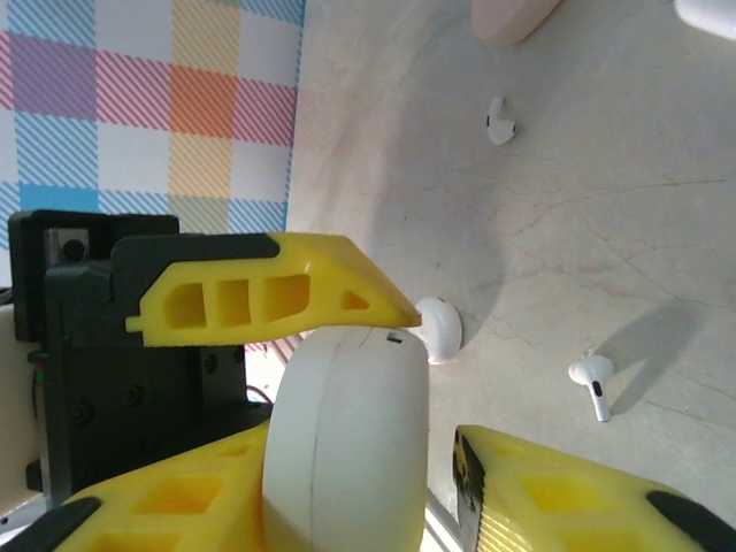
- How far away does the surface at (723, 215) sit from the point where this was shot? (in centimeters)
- 18.0 centimeters
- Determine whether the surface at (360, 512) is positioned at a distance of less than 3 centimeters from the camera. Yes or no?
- no
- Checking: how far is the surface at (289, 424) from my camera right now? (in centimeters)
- 7.1 centimeters
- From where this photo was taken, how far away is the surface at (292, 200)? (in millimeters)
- 650 millimeters
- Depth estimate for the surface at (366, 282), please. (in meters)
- 0.101 meters
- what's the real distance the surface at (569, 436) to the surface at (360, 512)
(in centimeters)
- 21.6 centimeters
